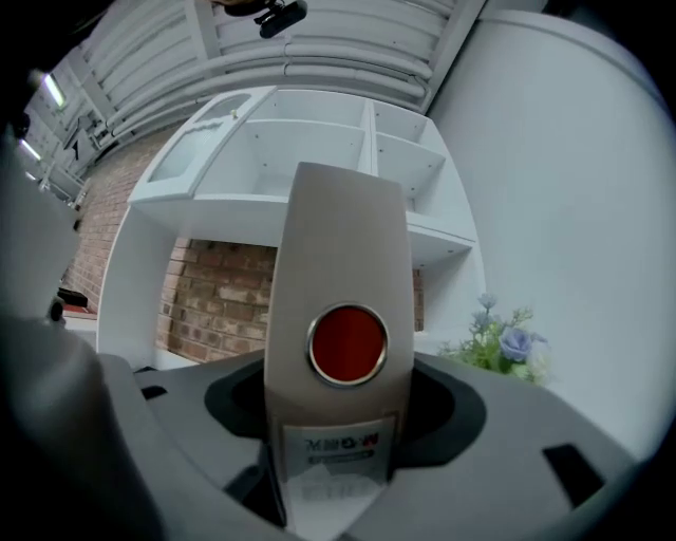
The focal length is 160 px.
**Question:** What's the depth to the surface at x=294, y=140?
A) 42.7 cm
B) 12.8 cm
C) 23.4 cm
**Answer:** A

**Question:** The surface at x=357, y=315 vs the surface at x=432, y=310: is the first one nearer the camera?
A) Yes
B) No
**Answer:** A

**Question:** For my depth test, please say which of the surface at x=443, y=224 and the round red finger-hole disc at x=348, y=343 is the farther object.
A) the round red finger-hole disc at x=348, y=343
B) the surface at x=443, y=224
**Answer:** B

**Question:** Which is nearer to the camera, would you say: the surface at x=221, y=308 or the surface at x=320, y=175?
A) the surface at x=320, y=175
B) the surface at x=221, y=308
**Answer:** A

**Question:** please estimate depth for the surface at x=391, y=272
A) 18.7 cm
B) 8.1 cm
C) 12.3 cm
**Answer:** B

